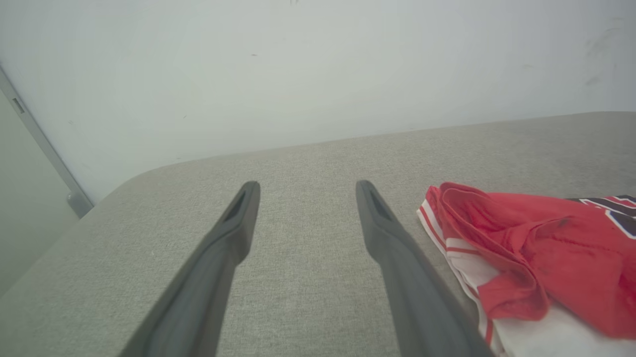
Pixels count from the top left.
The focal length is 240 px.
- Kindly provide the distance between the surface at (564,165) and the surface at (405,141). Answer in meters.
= 0.217
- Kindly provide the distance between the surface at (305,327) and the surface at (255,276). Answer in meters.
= 0.067
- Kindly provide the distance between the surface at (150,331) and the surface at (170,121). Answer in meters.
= 0.690
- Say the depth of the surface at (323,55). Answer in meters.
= 0.556
